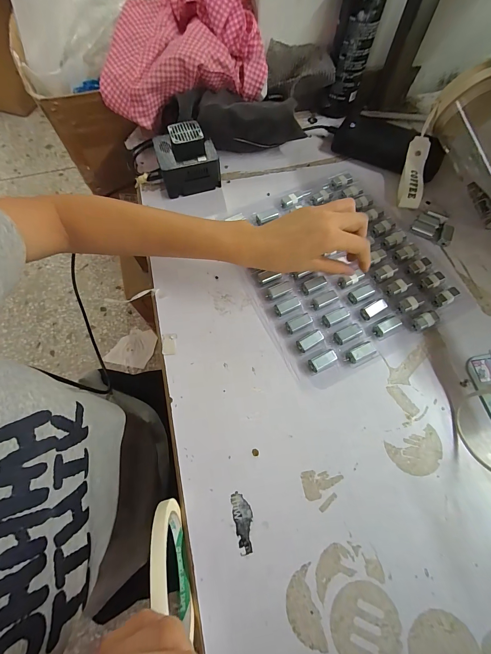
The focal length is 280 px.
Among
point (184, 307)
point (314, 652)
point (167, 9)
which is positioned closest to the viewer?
point (314, 652)

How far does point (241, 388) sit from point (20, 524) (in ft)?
0.627

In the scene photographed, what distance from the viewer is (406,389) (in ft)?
0.963

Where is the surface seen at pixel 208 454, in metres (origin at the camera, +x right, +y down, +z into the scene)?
(-0.035, 0.123, 0.268)

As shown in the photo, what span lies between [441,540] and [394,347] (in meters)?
0.174

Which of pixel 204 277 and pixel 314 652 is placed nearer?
pixel 314 652

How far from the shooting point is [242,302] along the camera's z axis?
1.085 feet

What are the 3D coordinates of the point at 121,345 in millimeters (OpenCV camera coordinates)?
(-483, 74, 1088)

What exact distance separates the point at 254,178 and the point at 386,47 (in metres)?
0.303

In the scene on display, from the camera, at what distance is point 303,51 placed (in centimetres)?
41.3

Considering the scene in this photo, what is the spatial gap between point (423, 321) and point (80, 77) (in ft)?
1.910

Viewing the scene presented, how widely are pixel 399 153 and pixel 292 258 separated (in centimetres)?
27.4

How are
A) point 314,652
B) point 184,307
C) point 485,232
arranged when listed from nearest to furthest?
point 314,652 < point 184,307 < point 485,232

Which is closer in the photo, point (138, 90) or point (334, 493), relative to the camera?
point (334, 493)

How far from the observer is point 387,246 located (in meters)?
0.357

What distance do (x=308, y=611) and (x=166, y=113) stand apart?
601 millimetres

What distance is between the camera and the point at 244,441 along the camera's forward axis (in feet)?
0.896

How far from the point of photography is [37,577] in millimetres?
177

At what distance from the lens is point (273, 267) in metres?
0.294

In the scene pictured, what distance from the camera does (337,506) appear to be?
0.824ft

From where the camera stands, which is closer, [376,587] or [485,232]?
[376,587]

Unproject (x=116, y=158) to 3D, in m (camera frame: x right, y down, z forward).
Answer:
(-0.213, -0.278, 0.462)

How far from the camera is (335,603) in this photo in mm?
224
